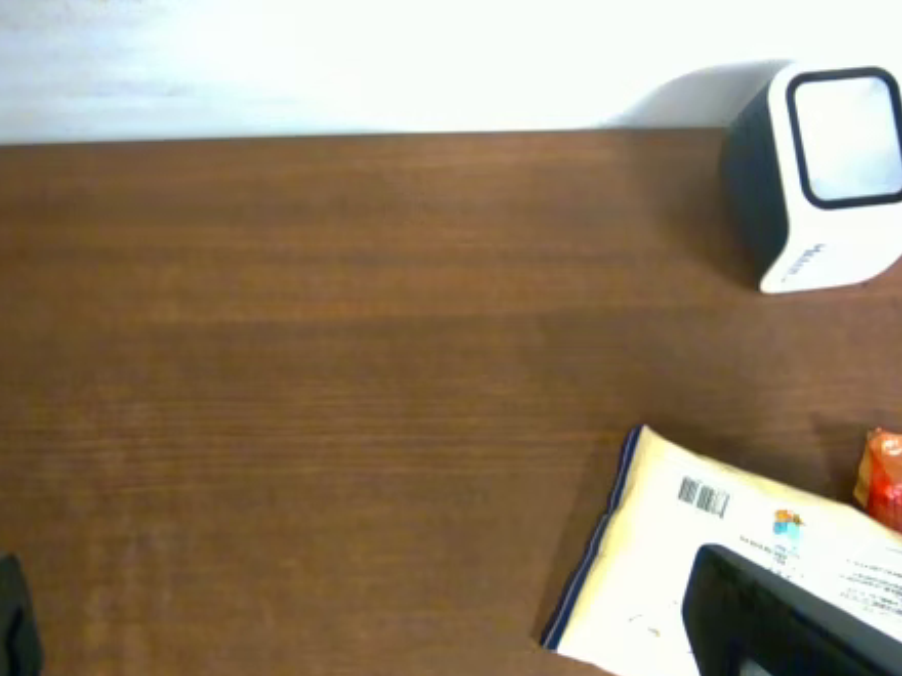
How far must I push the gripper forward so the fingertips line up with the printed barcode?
9 in.
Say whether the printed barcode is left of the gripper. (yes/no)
No.
